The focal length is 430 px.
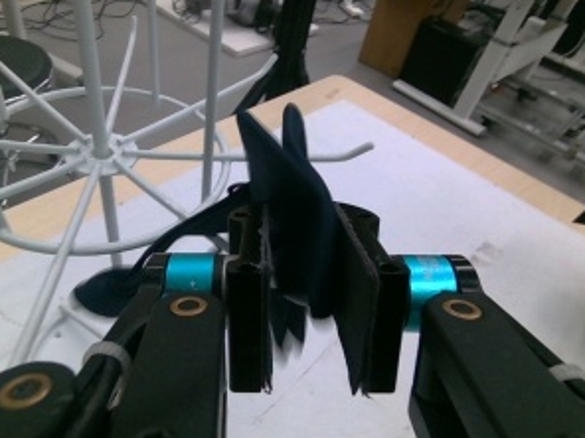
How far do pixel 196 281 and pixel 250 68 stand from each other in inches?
84.18

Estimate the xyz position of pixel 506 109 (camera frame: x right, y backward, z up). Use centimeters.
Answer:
(111.7, -232.7, 57.6)

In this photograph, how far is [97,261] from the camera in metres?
0.358

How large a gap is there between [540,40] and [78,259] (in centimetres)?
249.4

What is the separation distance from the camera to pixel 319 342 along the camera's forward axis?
0.355 meters

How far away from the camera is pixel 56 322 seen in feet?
1.011

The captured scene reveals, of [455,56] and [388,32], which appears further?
[388,32]

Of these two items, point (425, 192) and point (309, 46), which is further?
point (309, 46)

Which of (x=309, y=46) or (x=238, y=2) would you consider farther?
(x=309, y=46)

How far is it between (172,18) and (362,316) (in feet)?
8.336

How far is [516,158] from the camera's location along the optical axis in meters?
2.027

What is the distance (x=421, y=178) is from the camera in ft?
1.845

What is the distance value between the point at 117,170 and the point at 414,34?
7.424ft

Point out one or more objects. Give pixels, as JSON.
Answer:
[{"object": "dark navy strap", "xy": [289, 180]}]

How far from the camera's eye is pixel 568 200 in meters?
0.638

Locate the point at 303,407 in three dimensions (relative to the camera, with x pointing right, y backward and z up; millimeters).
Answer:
(7, -313, -137)

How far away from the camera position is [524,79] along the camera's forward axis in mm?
2464

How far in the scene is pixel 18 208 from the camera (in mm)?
403
